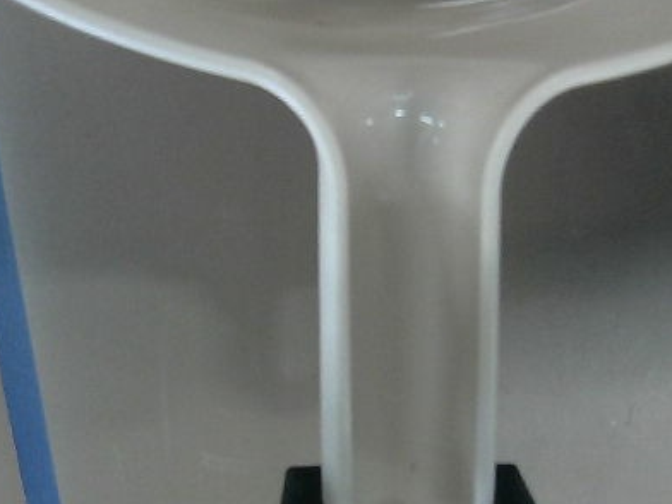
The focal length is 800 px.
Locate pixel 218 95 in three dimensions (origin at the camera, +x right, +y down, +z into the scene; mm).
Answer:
(-29, -38, 199)

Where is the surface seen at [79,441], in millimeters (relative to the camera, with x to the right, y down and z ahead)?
(-74, 54, 228)

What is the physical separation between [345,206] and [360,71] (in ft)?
0.080

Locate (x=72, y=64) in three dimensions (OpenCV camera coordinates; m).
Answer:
(-0.063, -0.045, 0.196)

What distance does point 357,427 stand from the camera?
0.149m

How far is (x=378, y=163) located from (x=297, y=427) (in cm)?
10.9

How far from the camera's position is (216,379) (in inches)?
8.83

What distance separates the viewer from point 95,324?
21.7 centimetres

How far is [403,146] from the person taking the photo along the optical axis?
14.7 cm

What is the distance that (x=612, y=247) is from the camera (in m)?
0.219

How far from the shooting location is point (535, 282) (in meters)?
0.221

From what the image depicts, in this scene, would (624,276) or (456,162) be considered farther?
(624,276)

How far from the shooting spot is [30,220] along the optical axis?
20.7cm

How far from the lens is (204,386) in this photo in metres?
0.225

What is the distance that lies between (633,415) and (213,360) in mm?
126

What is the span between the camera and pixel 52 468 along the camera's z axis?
23.0 centimetres

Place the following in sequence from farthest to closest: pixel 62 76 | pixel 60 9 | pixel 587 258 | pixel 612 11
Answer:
pixel 587 258 → pixel 62 76 → pixel 612 11 → pixel 60 9

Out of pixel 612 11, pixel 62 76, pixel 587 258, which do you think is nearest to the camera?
pixel 612 11

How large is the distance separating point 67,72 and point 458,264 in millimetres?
110

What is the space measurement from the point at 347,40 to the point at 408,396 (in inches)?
2.89

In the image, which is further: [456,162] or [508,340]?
[508,340]

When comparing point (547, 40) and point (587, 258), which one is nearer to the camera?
point (547, 40)
